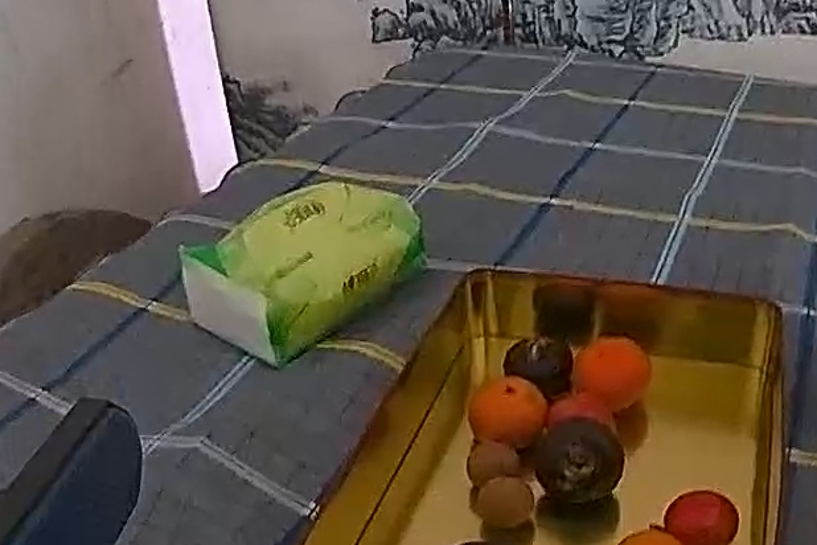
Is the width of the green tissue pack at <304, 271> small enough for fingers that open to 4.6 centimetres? no
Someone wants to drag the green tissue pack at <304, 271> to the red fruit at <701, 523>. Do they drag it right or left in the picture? right
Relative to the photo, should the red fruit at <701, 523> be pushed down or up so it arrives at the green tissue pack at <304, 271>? up
